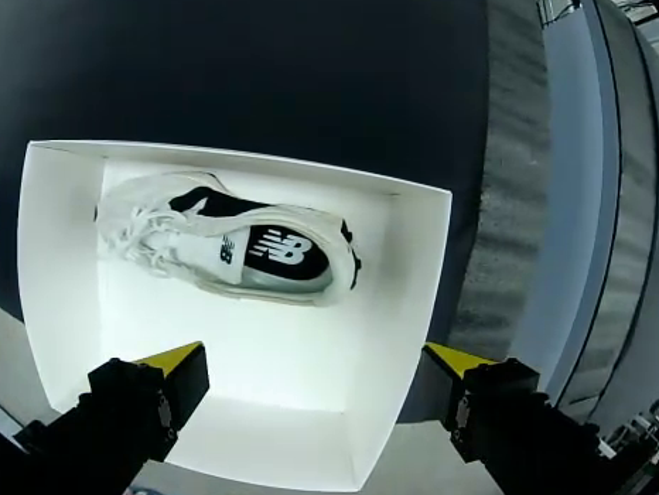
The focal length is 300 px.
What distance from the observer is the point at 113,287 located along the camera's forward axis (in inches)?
12.66

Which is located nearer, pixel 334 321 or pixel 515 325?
pixel 334 321

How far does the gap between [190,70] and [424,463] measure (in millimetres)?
708

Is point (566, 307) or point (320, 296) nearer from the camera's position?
point (320, 296)

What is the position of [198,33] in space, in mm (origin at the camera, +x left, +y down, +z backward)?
(164, -272, -281)

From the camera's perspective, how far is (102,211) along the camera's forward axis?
25.6 centimetres

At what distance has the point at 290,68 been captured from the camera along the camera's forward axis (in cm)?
29.9

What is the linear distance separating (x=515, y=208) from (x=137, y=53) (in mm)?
555

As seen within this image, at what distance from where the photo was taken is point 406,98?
0.31 metres

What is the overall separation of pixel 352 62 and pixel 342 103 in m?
0.06

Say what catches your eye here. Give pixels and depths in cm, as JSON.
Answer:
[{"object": "shoe", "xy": [235, 243], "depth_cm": 24.2}]

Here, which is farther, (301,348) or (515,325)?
(515,325)

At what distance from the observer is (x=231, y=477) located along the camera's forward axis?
0.23 meters

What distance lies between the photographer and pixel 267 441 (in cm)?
29.5

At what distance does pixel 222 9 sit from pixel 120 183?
258mm

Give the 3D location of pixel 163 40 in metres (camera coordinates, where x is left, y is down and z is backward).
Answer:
(0.216, -0.272, -0.277)

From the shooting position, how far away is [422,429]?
39.9 cm

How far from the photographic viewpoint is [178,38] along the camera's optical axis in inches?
10.99
